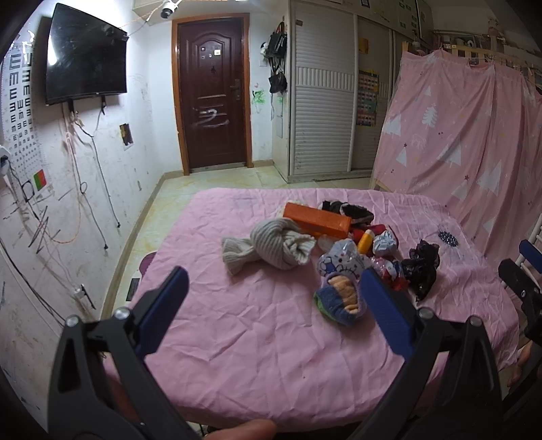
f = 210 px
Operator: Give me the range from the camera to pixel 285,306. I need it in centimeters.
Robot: Close to 21.1 cm.
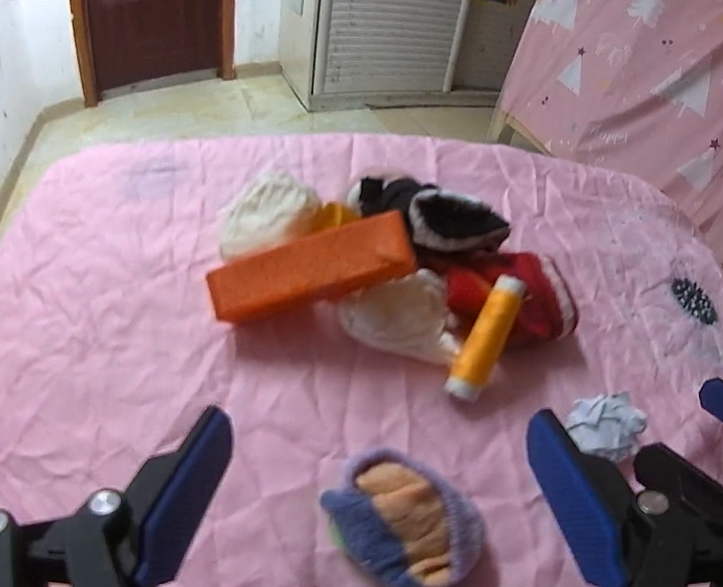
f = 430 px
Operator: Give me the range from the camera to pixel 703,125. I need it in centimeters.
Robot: Close to 93.5 cm.
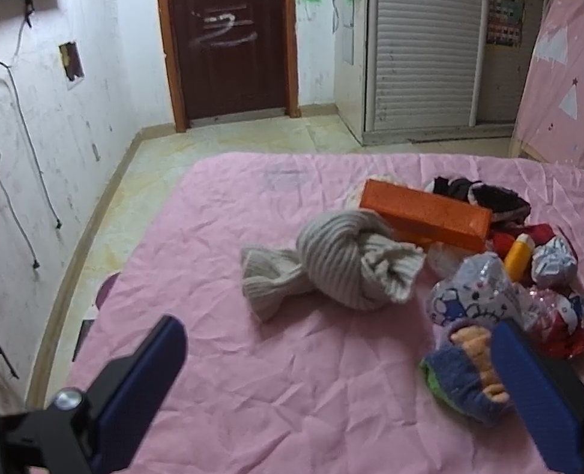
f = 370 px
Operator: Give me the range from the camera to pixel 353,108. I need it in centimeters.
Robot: Close to 215.2 cm.
